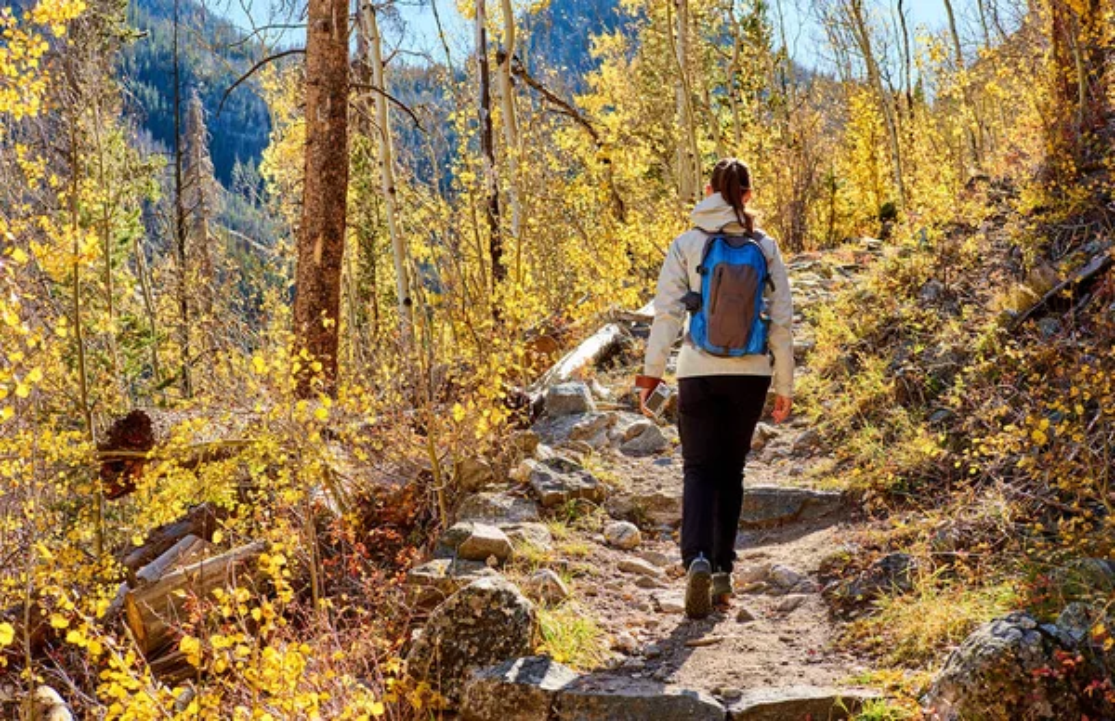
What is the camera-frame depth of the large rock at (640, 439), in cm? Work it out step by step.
Edge pixels: (619, 442), (669, 442)
True span across the line of sight ~ 38.5 cm
Apparent span = 669 - 619 = 50 px
Focal length ~ 950 px
Depth = focal length * true span / apparent span = 950 * 38.5 / 50 = 731.5 cm
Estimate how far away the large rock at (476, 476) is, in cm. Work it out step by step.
Edge pixels: (455, 474), (494, 474)
True span across the line of sight ~ 25.8 cm
Apparent span = 494 - 455 = 39 px
Depth = focal length * true span / apparent span = 950 * 25.8 / 39 = 628.5 cm
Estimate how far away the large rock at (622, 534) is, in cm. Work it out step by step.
Edge pixels: (603, 534), (641, 534)
True span across the line of sight ~ 22.9 cm
Apparent span = 641 - 603 = 38 px
Depth = focal length * true span / apparent span = 950 * 22.9 / 38 = 572.5 cm
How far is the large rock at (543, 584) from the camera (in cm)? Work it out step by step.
Edge pixels: (525, 589), (568, 589)
True span across the line of sight ~ 20.8 cm
Apparent span = 568 - 525 = 43 px
Depth = focal length * true span / apparent span = 950 * 20.8 / 43 = 459.5 cm
